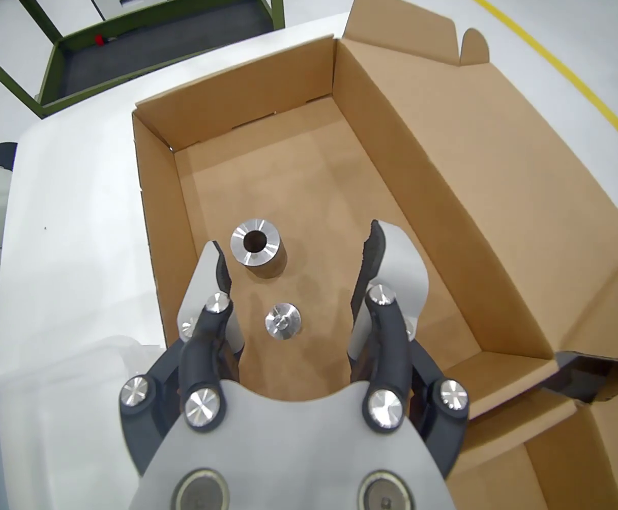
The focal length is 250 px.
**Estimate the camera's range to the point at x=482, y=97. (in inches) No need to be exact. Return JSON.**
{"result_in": 11}

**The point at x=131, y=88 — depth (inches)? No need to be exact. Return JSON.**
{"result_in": 13}

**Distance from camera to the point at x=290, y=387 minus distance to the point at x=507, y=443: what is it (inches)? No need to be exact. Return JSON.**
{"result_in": 3}

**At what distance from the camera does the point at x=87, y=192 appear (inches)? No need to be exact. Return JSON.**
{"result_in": 11}

